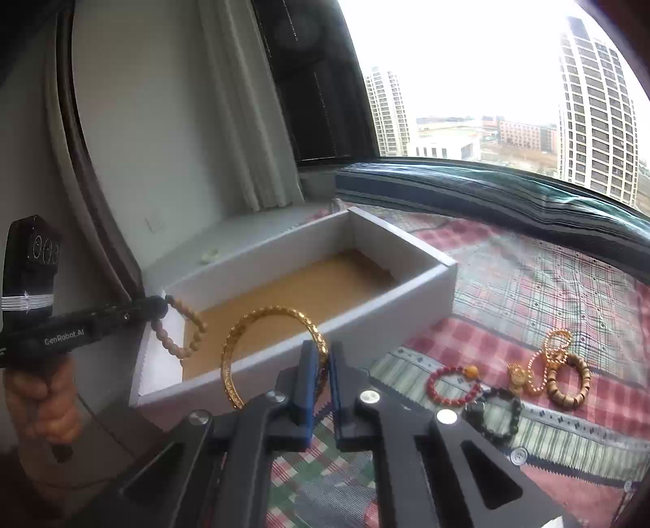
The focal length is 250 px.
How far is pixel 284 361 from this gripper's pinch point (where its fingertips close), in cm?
15.5

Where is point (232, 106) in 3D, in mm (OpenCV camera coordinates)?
(-369, -719, 799)

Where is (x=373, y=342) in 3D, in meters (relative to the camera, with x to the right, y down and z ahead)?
(0.067, 0.080, 0.312)

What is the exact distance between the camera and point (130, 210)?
2.756ft

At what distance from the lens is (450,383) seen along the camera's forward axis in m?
0.273

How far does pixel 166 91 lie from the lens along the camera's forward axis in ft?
2.398

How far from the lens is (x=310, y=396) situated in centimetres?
8.1

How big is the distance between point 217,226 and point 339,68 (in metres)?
0.859

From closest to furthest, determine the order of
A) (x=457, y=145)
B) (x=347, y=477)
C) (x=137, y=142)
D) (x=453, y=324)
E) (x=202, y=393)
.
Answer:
(x=347, y=477), (x=202, y=393), (x=453, y=324), (x=457, y=145), (x=137, y=142)

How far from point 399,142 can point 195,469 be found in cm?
94.2

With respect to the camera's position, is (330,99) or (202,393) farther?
(330,99)

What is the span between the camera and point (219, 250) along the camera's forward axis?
0.826 metres

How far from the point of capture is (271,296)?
0.511 metres

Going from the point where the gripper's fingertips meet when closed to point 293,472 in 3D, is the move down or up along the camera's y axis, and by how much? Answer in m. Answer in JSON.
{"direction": "down", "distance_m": 0.185}

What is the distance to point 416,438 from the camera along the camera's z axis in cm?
6.3

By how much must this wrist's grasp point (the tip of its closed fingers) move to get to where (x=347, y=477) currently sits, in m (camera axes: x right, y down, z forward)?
(0.028, 0.181, 0.082)

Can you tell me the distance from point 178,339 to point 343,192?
2.305 ft

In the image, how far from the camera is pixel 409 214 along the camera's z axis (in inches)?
25.81

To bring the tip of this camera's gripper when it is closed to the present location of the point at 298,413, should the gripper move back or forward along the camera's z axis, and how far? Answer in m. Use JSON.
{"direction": "back", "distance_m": 0.055}

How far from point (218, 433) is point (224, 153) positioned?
123.4cm

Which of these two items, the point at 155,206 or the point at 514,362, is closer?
the point at 514,362

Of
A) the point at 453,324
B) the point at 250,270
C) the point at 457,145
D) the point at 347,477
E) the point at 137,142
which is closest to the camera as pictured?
the point at 347,477

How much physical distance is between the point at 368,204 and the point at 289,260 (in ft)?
1.278

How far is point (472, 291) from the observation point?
387 millimetres

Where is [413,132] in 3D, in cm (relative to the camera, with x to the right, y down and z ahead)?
(30.9, -50.0, 69.7)

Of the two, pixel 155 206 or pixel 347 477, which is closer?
pixel 347 477

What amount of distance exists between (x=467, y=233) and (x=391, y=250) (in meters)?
0.244
